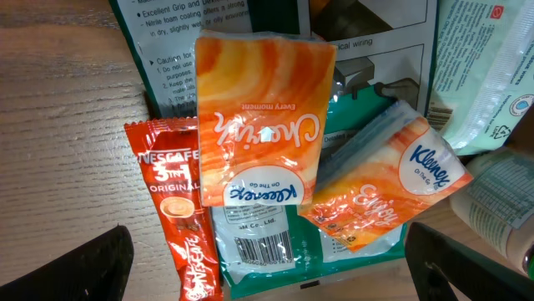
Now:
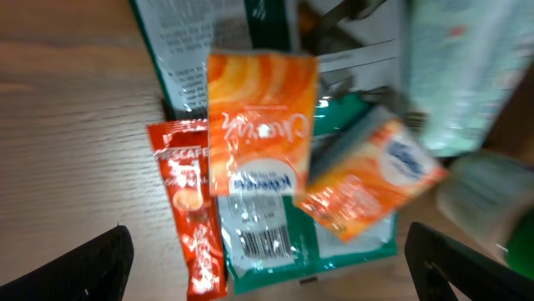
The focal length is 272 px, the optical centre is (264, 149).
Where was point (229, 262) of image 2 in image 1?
[224, 269]
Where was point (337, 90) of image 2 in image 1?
[352, 83]
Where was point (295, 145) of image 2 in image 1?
[303, 151]
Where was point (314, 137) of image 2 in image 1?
[323, 138]
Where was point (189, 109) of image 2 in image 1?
[176, 105]
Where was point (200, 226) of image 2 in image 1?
[192, 233]
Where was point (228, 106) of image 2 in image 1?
[222, 105]
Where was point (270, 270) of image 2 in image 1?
[269, 274]
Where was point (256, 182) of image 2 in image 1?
[256, 192]
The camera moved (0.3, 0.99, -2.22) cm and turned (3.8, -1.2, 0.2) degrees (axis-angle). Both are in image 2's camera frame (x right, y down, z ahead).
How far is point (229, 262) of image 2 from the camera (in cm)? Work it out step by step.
Match in image 1: (224, 269)
Lens distortion: small
With the camera's turn undone = (224, 269) rotated by (-3.8, 1.2, -0.2) degrees = (229, 291)
Parallax in y = 291 - 262 = 29 px
Pixels from centre = 291 - 149 = 142 px
Depth = (focal length * move down - pixels from centre * move ahead) / parallax = (272 * 0.99 - 142 * (-2.22)) / 29 = (269.28 - (-315.24)) / 29 = 584.52 / 29 = 20.2 cm
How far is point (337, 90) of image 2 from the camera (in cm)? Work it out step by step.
Match in image 1: (352, 83)
Lens distortion: small
With the camera's turn undone = (352, 83) rotated by (-3.8, 1.2, -0.2) degrees = (357, 101)
Parallax in x = 357 - 337 = 20 px
Pixels from centre = 357 - 264 = 93 px
Depth = (focal length * move right - pixels from centre * move ahead) / parallax = (272 * 0.3 - 93 * (-2.22)) / 20 = (81.6 - (-206.46)) / 20 = 288.06 / 20 = 14.4 cm
